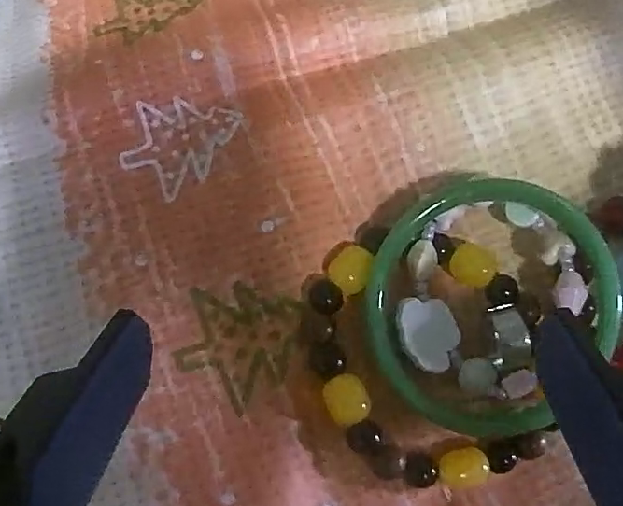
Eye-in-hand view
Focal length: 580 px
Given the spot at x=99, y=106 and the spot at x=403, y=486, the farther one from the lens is the spot at x=99, y=106.
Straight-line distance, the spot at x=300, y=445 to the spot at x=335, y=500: two centimetres.
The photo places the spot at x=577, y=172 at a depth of seventeen centimetres.
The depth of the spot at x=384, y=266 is sixteen centimetres.
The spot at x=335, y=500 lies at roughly fifteen centimetres from the camera.
